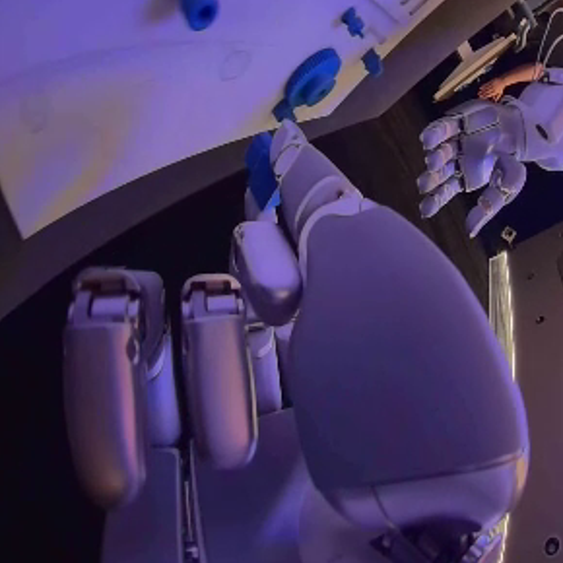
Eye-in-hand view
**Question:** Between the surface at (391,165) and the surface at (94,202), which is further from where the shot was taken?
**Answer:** Probably the surface at (391,165).

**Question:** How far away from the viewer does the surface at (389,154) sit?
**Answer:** Maybe 1.300 meters.

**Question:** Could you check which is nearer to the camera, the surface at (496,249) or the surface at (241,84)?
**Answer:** The surface at (241,84) is closer to the camera.

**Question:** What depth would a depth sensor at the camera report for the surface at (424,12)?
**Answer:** It's about 0.198 meters away.

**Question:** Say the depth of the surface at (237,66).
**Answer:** 0.152 meters or so.

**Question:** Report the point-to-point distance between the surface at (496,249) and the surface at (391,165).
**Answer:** My estimate is 2.382 meters.

